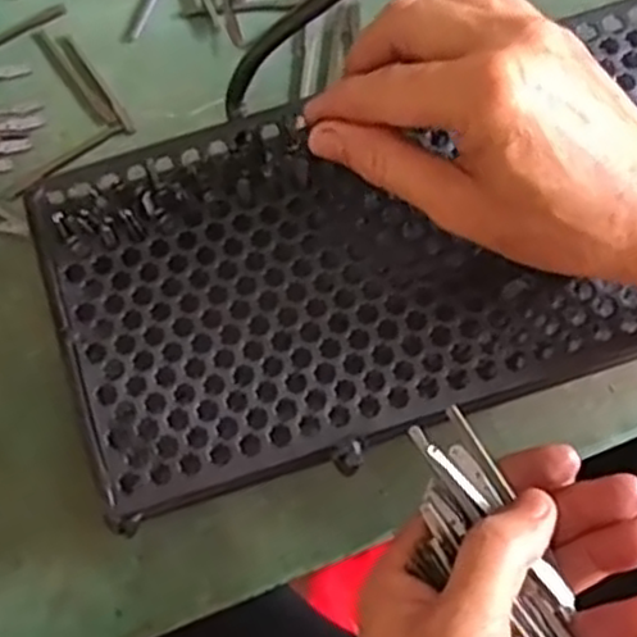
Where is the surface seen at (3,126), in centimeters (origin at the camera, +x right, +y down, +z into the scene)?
(-15.9, -9.7, 42.8)

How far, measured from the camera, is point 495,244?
29.1 cm

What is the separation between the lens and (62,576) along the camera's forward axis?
1.235 ft

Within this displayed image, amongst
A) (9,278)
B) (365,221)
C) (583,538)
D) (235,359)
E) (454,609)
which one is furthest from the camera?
(9,278)

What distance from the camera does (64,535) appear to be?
1.254ft

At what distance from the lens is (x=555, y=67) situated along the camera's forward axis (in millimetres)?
268

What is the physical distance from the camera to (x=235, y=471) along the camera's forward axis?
0.320 m

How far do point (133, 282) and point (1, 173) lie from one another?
0.130m

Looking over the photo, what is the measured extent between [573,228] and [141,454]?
0.172 meters

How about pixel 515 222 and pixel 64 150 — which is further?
pixel 64 150

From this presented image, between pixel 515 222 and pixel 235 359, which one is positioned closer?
pixel 515 222

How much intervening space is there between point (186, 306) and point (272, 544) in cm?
11.6

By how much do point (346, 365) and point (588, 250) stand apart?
100 mm

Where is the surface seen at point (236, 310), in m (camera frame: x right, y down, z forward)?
(-0.032, -0.003, 0.338)

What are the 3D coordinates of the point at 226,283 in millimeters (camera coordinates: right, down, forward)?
(-37, -14, 342)

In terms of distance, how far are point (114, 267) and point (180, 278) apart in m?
0.027

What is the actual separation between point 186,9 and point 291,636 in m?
0.338

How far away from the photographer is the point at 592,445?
397 millimetres

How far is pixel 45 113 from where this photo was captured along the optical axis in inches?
17.03

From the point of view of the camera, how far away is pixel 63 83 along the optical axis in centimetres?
43.7

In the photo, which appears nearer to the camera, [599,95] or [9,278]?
[599,95]

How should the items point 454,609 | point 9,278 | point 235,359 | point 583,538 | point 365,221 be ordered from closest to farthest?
point 454,609
point 583,538
point 235,359
point 365,221
point 9,278

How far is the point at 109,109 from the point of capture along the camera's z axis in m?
0.434
